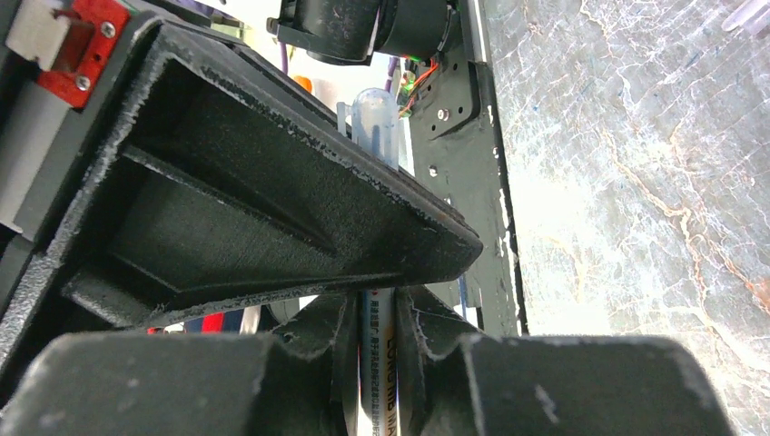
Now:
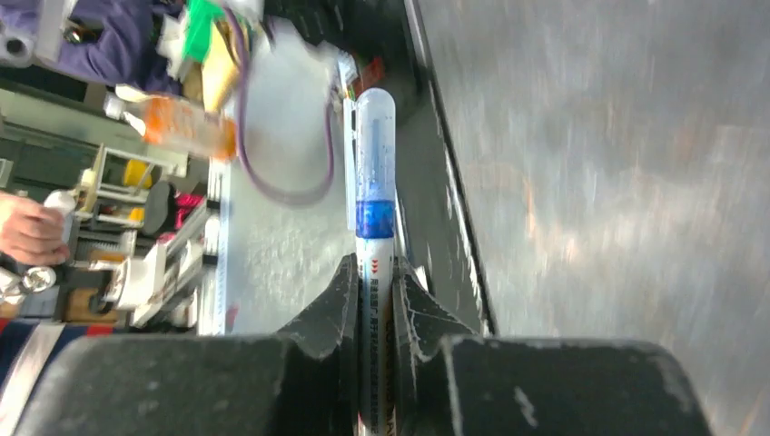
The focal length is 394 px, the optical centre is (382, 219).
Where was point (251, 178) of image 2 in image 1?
hidden
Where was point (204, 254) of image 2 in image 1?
hidden
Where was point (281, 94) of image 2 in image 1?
hidden
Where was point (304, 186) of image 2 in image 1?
hidden
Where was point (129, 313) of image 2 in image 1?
hidden
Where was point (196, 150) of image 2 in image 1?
hidden
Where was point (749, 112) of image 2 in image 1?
out of view
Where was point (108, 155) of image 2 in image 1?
hidden
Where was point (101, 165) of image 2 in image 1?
hidden
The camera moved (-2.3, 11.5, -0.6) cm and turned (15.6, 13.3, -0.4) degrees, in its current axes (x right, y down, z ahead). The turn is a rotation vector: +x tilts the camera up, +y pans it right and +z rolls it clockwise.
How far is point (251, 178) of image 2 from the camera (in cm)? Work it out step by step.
Same point in image 1: hidden, so can't triangulate
Depth by eye: about 60.4 cm
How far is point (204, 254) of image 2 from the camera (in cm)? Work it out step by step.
Same point in image 1: hidden, so can't triangulate
Depth by eye: about 66.5 cm
